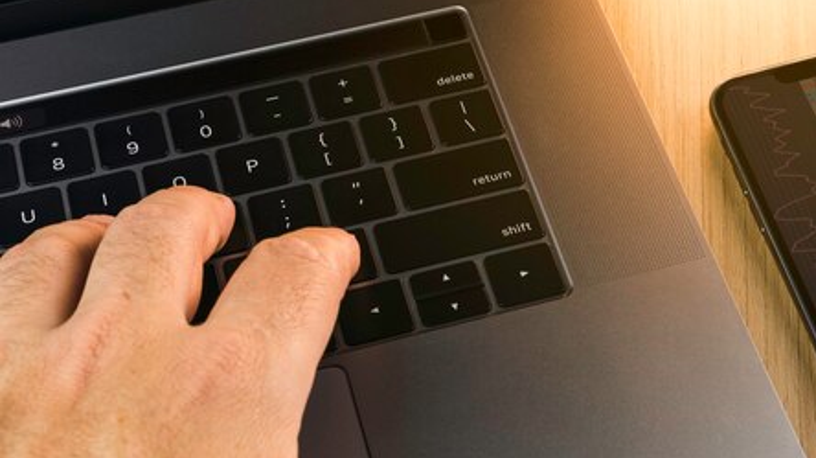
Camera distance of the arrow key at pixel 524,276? 483 millimetres
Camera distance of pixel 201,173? 498 millimetres
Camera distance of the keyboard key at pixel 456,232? 487 millimetres
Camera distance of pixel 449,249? 485 millimetres
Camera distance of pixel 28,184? 497 millimetres
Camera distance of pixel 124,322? 440 millimetres
